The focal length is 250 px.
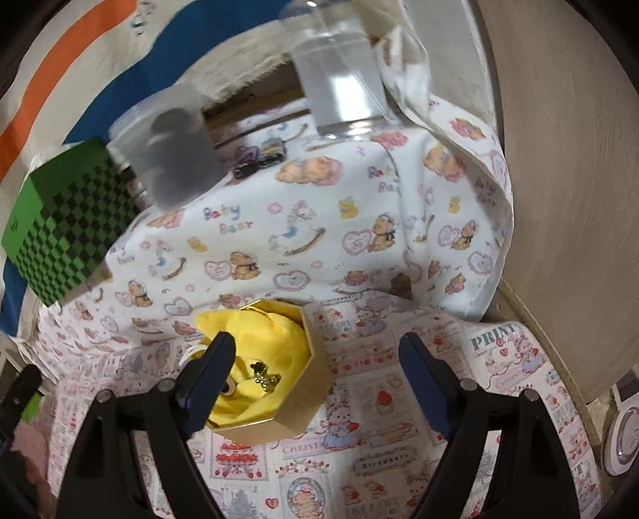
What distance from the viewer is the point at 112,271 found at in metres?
0.194

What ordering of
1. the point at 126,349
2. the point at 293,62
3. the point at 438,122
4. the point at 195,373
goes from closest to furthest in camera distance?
the point at 195,373
the point at 438,122
the point at 293,62
the point at 126,349

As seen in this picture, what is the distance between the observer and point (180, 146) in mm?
164

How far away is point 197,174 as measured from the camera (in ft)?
0.610

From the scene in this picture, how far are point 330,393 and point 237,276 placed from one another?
0.446ft

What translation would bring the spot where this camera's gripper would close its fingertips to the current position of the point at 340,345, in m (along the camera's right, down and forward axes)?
(0.019, 0.031, 0.081)

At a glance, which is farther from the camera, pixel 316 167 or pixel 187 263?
pixel 187 263

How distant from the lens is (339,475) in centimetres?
12.1

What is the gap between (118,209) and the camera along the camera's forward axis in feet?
0.724

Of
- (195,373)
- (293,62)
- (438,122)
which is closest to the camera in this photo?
(195,373)

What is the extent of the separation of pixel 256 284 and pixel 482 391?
8.26 inches

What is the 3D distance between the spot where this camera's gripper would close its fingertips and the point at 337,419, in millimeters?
79

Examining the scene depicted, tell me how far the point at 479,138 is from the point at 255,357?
0.894ft

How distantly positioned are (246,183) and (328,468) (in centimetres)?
21.8

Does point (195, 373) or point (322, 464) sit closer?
point (195, 373)

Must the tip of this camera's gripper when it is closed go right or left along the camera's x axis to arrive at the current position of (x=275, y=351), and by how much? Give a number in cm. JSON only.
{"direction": "left", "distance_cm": 3.7}

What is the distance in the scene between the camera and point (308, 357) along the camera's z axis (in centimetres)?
16.7

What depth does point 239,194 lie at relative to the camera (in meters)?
0.174

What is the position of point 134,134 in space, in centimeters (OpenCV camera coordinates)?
(-15.4, -11.3, 13.8)

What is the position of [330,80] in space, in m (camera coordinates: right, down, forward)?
(0.011, -0.166, 0.167)

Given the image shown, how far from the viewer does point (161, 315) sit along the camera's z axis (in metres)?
0.239

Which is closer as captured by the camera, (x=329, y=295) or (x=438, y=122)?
(x=438, y=122)

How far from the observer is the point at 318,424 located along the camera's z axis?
0.153 meters

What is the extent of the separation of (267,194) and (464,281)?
24.9 centimetres

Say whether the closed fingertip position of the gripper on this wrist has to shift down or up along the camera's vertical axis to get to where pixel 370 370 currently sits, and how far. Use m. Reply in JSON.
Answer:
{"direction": "down", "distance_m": 0.046}

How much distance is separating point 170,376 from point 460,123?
15.51 inches

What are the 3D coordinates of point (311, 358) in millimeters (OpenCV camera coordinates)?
(-4, 58, 152)
